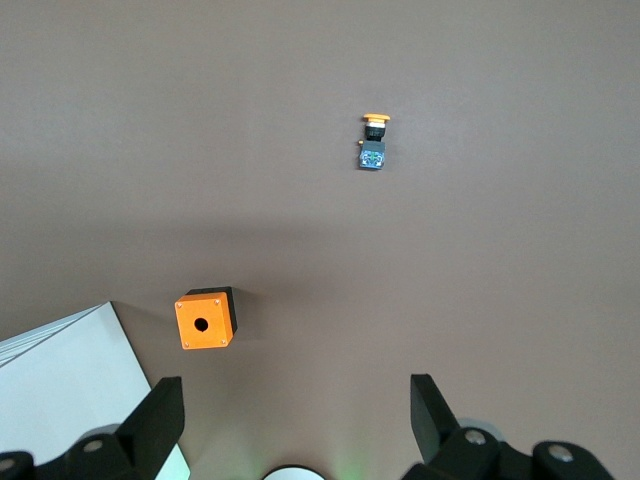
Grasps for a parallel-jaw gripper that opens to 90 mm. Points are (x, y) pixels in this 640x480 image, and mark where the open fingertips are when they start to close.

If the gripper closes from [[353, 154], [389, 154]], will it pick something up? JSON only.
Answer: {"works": true}

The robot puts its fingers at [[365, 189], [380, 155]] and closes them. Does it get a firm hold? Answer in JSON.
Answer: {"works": false, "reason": "finger_hits_object"}

